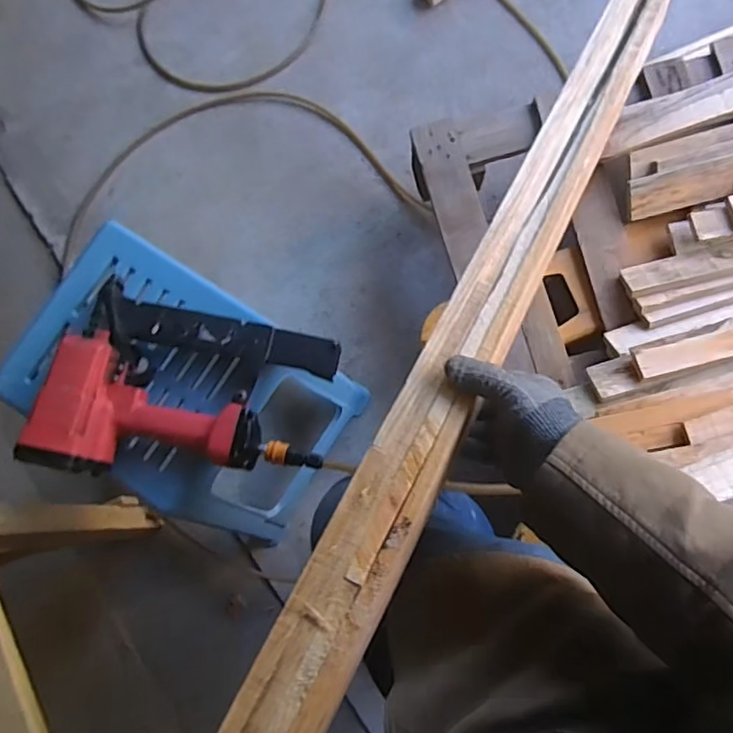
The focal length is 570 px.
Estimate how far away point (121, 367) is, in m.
0.64
